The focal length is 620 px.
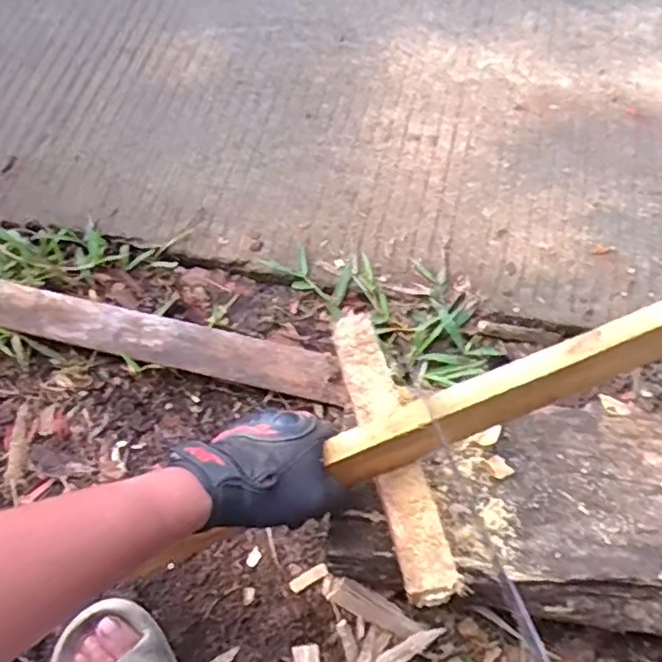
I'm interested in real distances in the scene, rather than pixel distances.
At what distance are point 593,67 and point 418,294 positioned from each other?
503mm

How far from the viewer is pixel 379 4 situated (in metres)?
1.057

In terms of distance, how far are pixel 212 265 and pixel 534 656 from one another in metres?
0.608

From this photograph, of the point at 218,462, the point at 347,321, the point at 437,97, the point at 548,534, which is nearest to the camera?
the point at 218,462

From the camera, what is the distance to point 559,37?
101.3 centimetres

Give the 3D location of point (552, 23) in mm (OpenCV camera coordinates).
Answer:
(366, -510, 1030)

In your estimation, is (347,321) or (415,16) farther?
(415,16)

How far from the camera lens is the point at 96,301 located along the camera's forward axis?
830 mm

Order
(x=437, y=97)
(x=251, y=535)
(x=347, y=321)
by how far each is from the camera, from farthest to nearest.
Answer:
(x=437, y=97) > (x=251, y=535) > (x=347, y=321)

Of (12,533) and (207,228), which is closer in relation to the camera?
(12,533)

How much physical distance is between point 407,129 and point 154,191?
0.383 meters

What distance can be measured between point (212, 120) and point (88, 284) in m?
0.310

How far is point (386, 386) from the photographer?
0.587 meters

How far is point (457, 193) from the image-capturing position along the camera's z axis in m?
0.881

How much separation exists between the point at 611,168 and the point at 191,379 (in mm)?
662

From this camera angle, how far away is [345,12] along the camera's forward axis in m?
1.044

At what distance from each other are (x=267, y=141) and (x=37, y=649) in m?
0.710

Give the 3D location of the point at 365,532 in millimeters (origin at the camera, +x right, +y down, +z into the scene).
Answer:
(31, 183, 564)

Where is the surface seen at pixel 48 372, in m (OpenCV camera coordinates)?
(-0.375, 0.055, 0.827)

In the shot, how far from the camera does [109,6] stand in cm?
100.2

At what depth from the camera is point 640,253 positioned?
828 mm

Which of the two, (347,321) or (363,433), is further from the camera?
(347,321)

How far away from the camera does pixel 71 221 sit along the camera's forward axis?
2.808 ft
